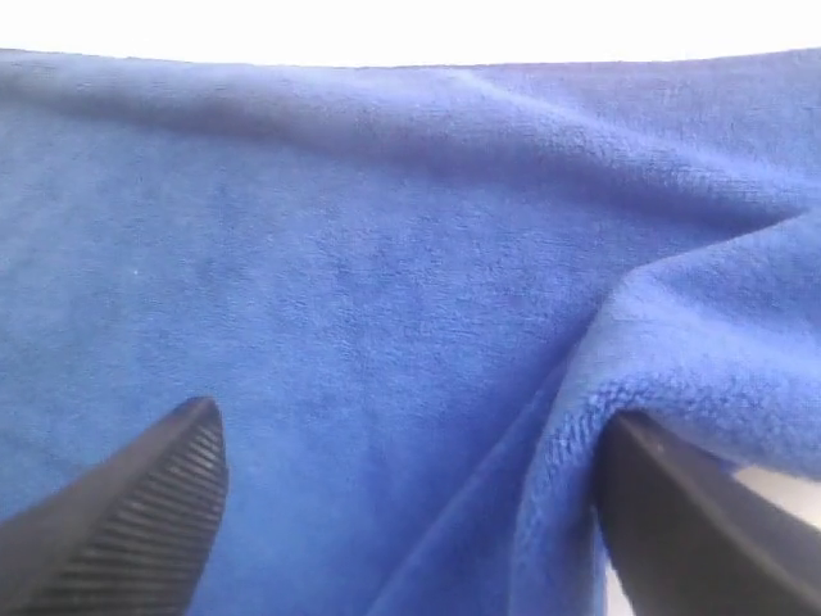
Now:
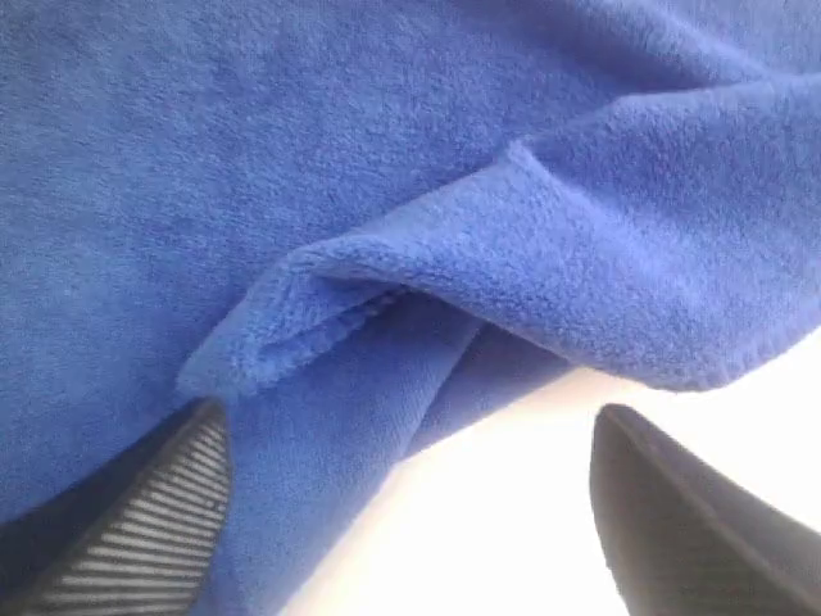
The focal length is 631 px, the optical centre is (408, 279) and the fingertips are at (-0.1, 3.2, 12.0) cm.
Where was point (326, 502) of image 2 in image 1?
out of view
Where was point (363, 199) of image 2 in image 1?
[463, 357]
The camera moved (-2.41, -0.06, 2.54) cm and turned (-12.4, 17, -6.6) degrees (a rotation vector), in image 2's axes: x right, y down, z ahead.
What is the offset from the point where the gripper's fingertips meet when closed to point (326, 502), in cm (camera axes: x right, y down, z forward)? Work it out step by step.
In image 1: out of view, so can't triangulate
Depth by eye ≈ 14.6 cm
Right of the camera = (x − centre x) × depth / focal length = (326 − 408) × 14.6 / 631 = -1.9 cm
Down from the camera = (y − centre y) × depth / focal length = (502 − 279) × 14.6 / 631 = 5.2 cm
Offset = (right, down, depth) − fingertips = (-1.9, 5.2, 14.6) − (-0.1, 3.2, 12.0) = (-1.8, 2.0, 2.6) cm
Between the fingers? no
